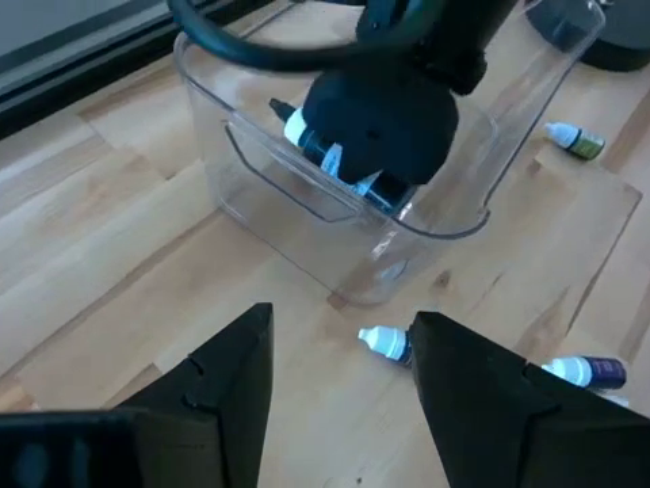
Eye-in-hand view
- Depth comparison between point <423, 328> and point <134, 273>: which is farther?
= point <134, 273>
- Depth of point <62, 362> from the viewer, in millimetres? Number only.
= 226
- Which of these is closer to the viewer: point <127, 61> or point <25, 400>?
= point <25, 400>
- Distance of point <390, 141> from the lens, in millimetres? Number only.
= 177
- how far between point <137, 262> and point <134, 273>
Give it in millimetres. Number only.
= 7
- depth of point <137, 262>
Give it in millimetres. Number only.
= 261
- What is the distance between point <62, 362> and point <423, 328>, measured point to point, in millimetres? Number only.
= 211
